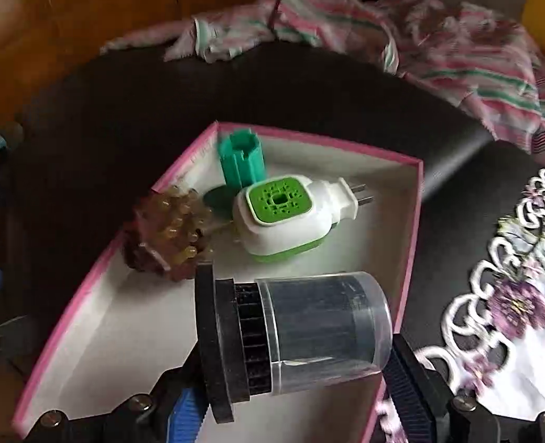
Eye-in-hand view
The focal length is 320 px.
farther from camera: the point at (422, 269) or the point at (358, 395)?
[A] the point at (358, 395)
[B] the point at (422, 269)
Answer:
[B]
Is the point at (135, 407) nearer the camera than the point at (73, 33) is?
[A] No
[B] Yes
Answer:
[B]
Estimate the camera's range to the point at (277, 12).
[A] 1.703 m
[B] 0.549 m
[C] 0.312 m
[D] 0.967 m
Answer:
[B]
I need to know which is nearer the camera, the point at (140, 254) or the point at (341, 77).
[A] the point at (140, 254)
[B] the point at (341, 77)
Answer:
[A]
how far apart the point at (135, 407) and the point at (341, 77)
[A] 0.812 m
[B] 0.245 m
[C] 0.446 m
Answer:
[C]
